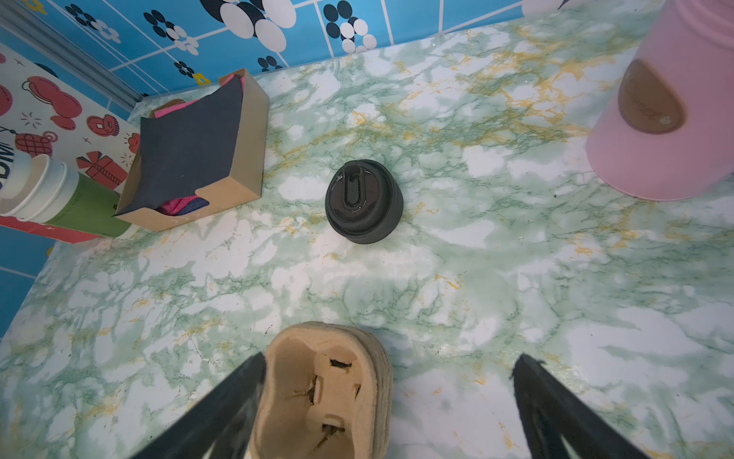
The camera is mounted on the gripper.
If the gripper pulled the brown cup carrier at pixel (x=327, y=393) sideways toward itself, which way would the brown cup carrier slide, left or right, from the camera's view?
right
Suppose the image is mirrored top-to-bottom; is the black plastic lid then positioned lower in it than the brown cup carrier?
yes
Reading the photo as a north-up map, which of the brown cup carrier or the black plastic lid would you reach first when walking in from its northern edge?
the black plastic lid
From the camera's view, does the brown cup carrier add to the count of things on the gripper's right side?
no
